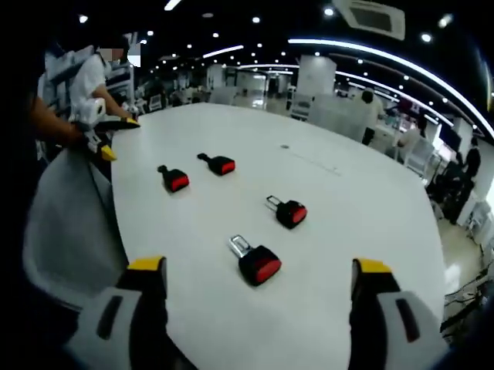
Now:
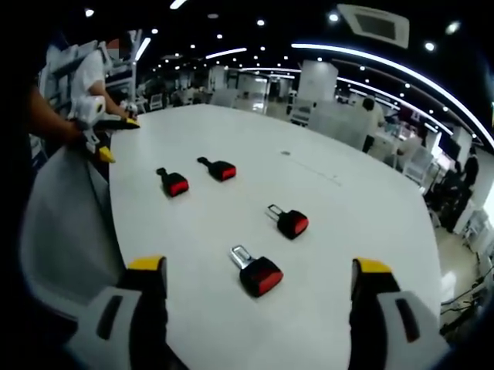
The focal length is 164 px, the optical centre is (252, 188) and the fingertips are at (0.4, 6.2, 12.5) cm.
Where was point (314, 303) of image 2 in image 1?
[314, 292]
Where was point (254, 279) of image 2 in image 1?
[253, 268]
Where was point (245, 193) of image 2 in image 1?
[243, 186]
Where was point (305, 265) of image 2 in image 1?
[304, 254]
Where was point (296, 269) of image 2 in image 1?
[295, 257]
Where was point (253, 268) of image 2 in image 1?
[252, 257]
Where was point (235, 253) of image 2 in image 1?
[233, 243]
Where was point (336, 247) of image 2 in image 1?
[336, 237]
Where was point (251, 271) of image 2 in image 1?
[249, 260]
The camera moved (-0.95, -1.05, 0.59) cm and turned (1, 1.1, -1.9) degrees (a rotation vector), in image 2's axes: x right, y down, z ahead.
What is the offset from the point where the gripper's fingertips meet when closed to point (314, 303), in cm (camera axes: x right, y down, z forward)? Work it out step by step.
Match in image 1: (314, 292)
Lens distortion: too large to triangulate
Estimated depth ≈ 18.2 cm
Right of the camera ≈ 9.1 cm
Down from the camera ≈ 16.7 cm
From the fingertips = (right, down, depth) - fingertips = (9.1, 16.7, 18.2) - (0.4, 6.2, 12.5) = (8.7, 10.5, 5.7) cm
Would closing now pinch that exact spot? no
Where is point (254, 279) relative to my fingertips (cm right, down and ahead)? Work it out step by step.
Match in image 1: (253, 268)
Lens distortion: too large to triangulate
Estimated depth ≈ 18.6 cm
Right of the camera ≈ 0.3 cm
Down from the camera ≈ 11.6 cm
From the fingertips = (right, down, depth) - fingertips = (0.3, 11.6, 18.6) - (0.4, 6.2, 12.5) = (-0.1, 5.4, 6.1) cm
Would closing now pinch that exact spot? no
